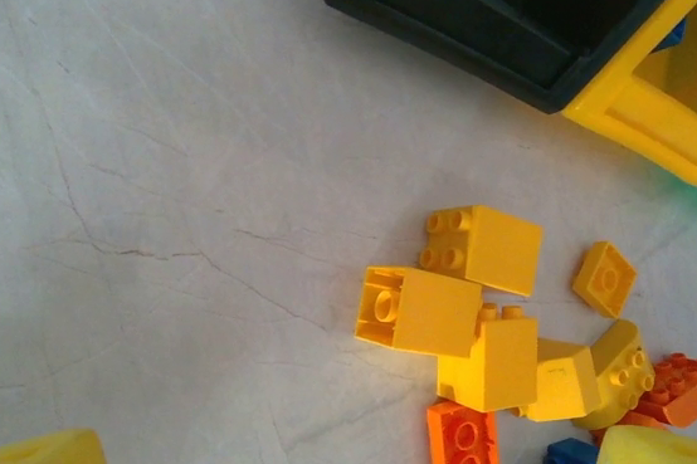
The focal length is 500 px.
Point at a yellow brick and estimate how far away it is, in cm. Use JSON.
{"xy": [483, 245], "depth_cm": 20.4}
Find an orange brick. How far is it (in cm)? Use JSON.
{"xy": [463, 441], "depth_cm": 22.9}
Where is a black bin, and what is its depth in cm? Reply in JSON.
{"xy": [534, 29], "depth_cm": 19.7}
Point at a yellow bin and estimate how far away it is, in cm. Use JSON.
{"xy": [678, 104], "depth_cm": 23.7}
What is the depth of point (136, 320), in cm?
17.3
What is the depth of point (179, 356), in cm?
18.0
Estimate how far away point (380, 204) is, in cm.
21.7
